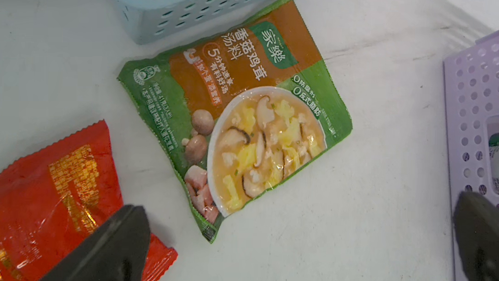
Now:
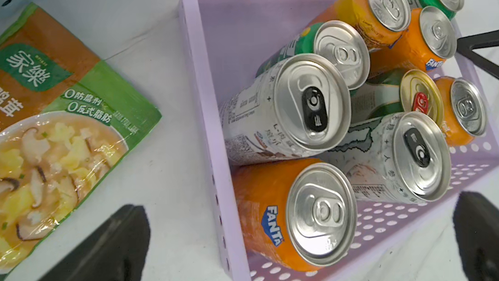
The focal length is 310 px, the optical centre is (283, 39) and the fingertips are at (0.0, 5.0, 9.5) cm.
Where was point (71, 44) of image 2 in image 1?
[304, 38]
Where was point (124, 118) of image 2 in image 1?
[327, 118]
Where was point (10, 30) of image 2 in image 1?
[266, 9]
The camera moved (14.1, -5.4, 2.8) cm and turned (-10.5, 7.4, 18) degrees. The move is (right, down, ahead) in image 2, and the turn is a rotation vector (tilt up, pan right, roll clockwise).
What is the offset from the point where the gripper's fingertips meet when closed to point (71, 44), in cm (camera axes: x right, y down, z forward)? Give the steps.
Match in image 1: (304, 38)
Lens distortion: small
Corrected for the turn = (304, 38) rotated by (10.5, -7.4, -18) degrees = (254, -19)
Parallax in x = 254 - 71 = 183 px
Pixels from centre = 254 - 283 = -29 px
Depth = (focal length · move right - pixels from centre · move ahead) / parallax = (310 · 14.1 - (-29) · 2.8) / 183 = (4371 - (-81.2)) / 183 = 4452.2 / 183 = 24.3 cm
Right of the camera ≈ -16.8 cm
Down from the camera ≈ 0.4 cm
Offset = (right, down, depth) - fingertips = (-16.8, 0.4, 24.3) - (0.0, 5.0, 9.5) = (-16.8, -4.6, 14.8) cm
Between the fingers? no
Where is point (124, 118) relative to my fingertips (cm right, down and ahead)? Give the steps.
Match in image 1: (327, 118)
Lens distortion: small
Corrected for the turn = (327, 118) rotated by (10.5, -7.4, -18) degrees = (299, 49)
Parallax in x = 299 - 124 = 175 px
Pixels from centre = 299 - 283 = 16 px
Depth = (focal length · move right - pixels from centre · move ahead) / parallax = (310 · 14.1 - 16 · 2.8) / 175 = (4371 - 44.8) / 175 = 4326.2 / 175 = 24.7 cm
Right of the camera ≈ -12.8 cm
Down from the camera ≈ 5.9 cm
Offset = (right, down, depth) - fingertips = (-12.8, 5.9, 24.7) - (0.0, 5.0, 9.5) = (-12.8, 0.9, 15.2) cm
Between the fingers? no
